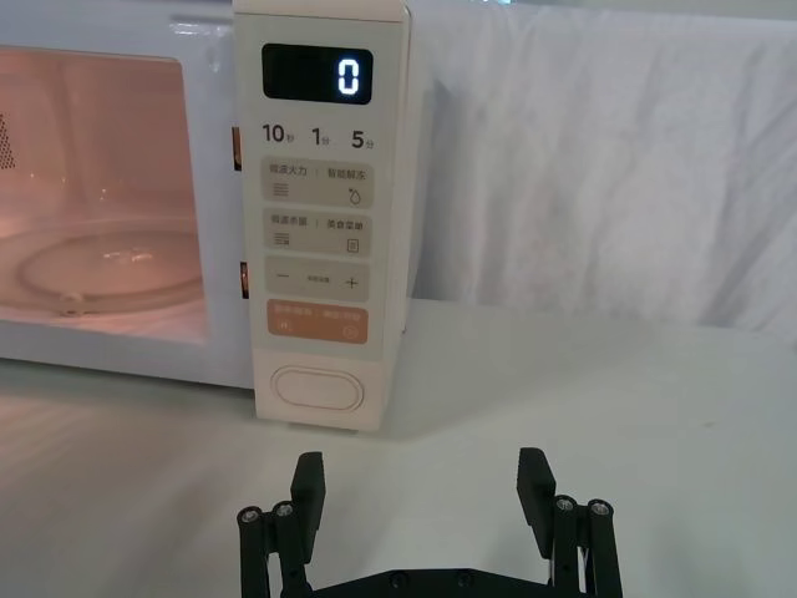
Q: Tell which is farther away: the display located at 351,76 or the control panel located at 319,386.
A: control panel
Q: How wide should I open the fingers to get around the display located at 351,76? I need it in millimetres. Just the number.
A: 24
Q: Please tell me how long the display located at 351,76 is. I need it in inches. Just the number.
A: 2.0
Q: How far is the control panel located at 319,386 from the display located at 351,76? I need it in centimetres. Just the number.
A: 17.4
